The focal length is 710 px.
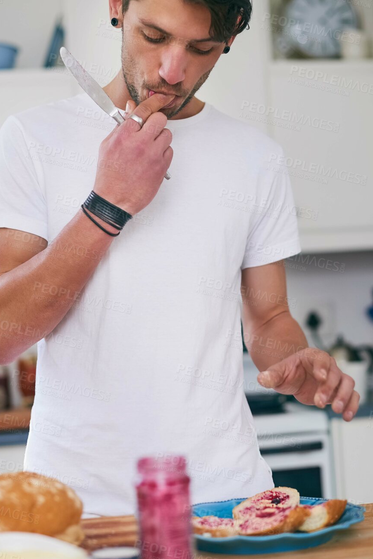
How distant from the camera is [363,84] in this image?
2.66 metres

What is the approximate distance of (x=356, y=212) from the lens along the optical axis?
8.78 feet

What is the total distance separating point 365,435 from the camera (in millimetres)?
2384

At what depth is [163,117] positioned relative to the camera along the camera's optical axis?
1.04 m

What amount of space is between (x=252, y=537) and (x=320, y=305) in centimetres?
228

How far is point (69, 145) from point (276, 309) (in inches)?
18.0

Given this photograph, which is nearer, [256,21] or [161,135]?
[161,135]

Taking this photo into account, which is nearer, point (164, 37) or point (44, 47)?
point (164, 37)

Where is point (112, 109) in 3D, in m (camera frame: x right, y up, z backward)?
(-0.11, 0.26, -1.08)

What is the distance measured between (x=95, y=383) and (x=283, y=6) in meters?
2.15

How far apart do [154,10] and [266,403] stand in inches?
64.1

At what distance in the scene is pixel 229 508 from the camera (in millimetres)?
879

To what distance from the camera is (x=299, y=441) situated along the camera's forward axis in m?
2.35

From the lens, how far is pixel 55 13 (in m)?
2.79

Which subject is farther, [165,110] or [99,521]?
[165,110]

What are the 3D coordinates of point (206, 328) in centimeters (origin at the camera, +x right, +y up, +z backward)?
(3, -8, -112)

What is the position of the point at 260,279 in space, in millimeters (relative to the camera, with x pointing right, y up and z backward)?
(131, 0, -1269)

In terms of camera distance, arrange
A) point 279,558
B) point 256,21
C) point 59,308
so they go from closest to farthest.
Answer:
point 279,558 < point 59,308 < point 256,21

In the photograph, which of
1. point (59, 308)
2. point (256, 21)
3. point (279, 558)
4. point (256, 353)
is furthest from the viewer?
point (256, 21)

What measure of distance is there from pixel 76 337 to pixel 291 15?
208cm

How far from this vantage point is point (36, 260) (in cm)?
99

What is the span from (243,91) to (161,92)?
1534mm

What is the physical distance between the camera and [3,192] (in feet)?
3.53
